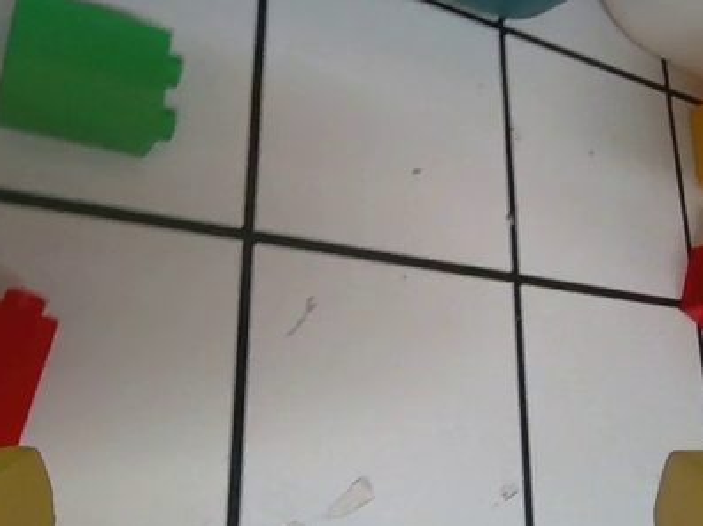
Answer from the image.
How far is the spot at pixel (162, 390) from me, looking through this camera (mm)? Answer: 177
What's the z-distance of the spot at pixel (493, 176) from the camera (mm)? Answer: 250
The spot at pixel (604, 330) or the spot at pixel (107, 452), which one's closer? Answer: spot at pixel (107, 452)
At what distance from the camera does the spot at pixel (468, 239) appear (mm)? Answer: 238
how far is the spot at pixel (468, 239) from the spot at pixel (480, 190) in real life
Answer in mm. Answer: 20
